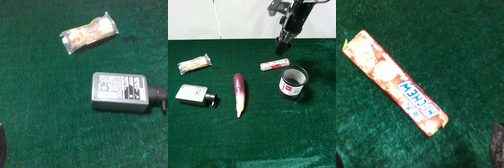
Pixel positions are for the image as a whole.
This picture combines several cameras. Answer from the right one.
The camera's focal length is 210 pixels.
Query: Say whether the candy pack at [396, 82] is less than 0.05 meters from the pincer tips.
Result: No.
